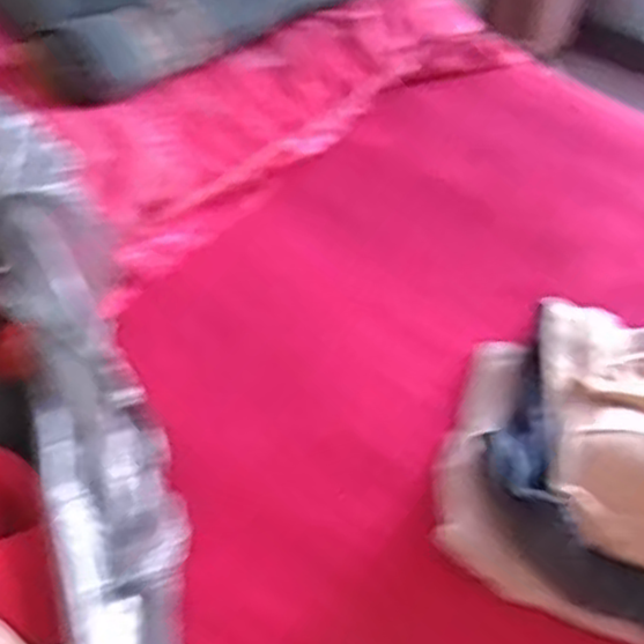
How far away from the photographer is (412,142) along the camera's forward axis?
0.978 m

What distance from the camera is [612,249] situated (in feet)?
2.875

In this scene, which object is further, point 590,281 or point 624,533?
point 590,281

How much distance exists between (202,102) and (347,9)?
260 millimetres

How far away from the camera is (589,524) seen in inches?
23.74

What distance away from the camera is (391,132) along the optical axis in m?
0.989

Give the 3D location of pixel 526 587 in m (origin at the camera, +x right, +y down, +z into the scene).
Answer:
(0.138, 0.179, 0.612)

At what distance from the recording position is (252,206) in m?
0.879

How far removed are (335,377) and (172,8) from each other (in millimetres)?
426

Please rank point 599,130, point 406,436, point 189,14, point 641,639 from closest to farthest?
point 641,639 < point 406,436 < point 189,14 < point 599,130

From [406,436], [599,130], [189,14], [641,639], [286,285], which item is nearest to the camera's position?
[641,639]

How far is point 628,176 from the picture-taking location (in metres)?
0.961

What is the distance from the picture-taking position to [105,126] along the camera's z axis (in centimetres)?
81.8

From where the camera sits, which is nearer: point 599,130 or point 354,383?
point 354,383

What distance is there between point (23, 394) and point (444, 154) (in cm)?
67.9

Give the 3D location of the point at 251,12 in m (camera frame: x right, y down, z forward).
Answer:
(-0.075, -0.328, 0.937)

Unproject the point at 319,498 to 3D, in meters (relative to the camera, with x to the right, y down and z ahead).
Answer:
(-0.002, 0.128, 0.656)

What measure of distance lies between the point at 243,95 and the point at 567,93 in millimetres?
418

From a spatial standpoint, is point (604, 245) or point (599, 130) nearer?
point (604, 245)

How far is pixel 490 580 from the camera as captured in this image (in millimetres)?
613

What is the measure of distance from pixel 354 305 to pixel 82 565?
0.483 metres

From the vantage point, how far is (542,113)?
104.4 centimetres

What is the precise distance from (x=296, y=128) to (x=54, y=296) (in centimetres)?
56.3
